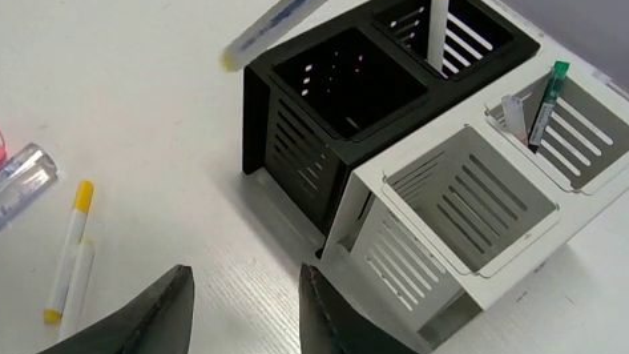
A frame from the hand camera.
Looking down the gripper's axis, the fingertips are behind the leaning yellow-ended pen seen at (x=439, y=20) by 29.8 cm.
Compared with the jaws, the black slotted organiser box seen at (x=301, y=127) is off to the right.
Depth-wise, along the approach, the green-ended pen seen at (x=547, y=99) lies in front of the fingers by 21.4 cm.
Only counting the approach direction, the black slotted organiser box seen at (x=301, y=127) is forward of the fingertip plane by 18.6 cm.
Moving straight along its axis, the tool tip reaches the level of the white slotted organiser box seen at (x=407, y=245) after 11.0 cm.
